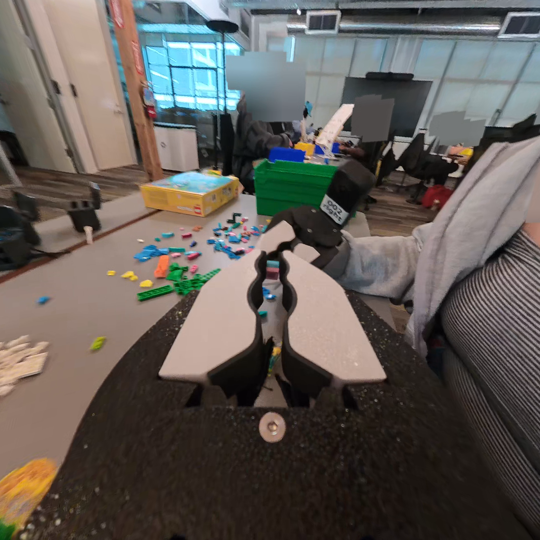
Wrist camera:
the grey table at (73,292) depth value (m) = 0.34
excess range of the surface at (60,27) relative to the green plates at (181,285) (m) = 2.74
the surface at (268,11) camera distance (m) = 4.96
